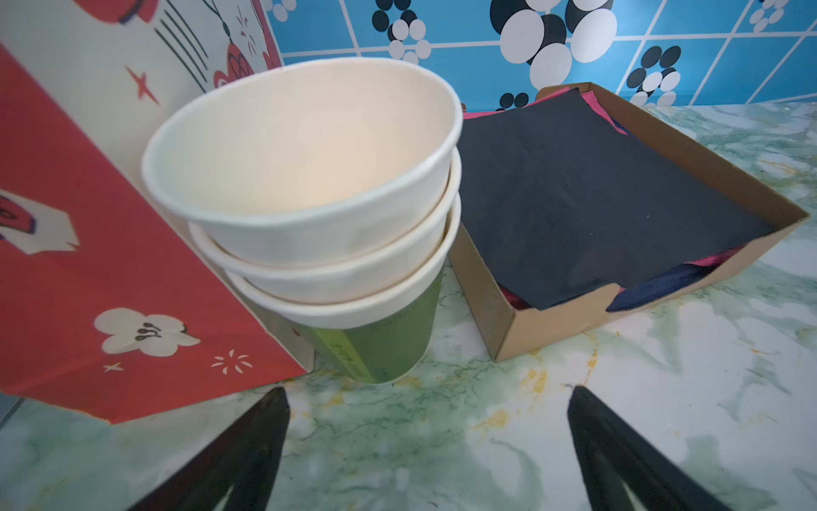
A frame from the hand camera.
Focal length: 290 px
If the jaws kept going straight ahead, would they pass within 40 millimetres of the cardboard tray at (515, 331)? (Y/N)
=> N
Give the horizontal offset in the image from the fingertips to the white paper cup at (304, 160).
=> About 51 millimetres to the left.
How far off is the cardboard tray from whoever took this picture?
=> Roughly 152 millimetres.
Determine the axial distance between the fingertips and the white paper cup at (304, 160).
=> Approximately 64 millimetres.
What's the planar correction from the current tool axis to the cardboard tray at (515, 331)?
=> The gripper should go 50 millimetres to the right and 21 millimetres down.
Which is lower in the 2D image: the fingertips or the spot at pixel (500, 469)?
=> In the 2D image, the spot at pixel (500, 469) appears lower than the fingertips.
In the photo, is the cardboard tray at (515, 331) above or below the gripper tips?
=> In the photo, the cardboard tray at (515, 331) is above the gripper tips.
